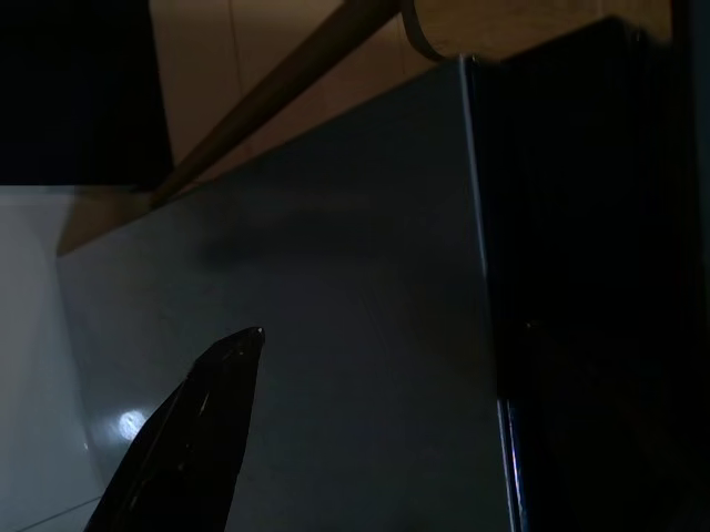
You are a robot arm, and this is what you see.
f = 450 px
**Tell me the distance between the camera and pixel column 445, row 65. Roughly is fine.**
13cm

**What's the camera's distance to pixel column 473, row 105? Roughly is fine.**
13cm

**How far is pixel column 155, row 422 from me, looking through this camera? Roughly is fine.**
8cm

**Guess how far pixel column 457, row 333 is from the lens. Roughly is fine.**
13cm

